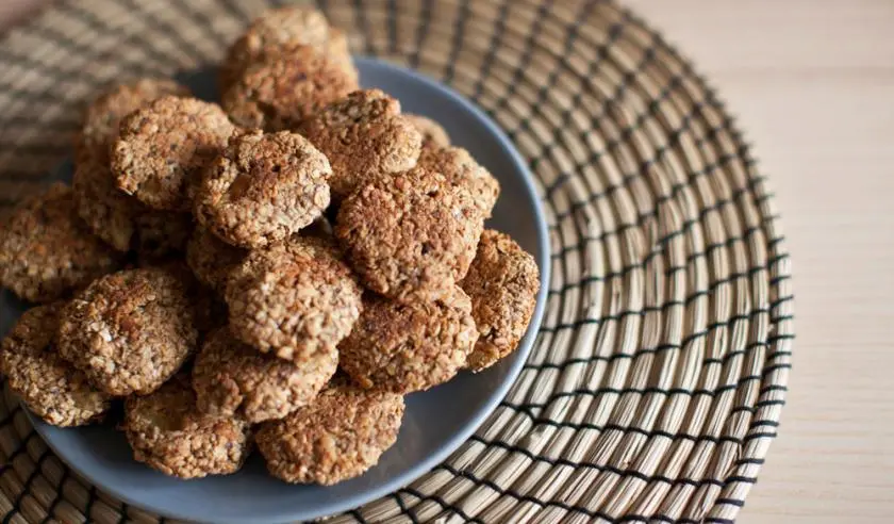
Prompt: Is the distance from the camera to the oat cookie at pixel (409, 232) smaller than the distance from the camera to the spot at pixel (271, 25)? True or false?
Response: true

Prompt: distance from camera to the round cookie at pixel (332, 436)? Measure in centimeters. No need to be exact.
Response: 42 cm

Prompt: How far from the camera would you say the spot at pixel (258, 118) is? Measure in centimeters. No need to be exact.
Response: 48 cm

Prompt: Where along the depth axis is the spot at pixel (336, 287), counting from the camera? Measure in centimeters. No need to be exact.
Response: 42 cm

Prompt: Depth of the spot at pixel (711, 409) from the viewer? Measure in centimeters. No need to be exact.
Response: 48 cm

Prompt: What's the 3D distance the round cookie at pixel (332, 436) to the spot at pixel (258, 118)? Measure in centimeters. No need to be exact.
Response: 13 cm

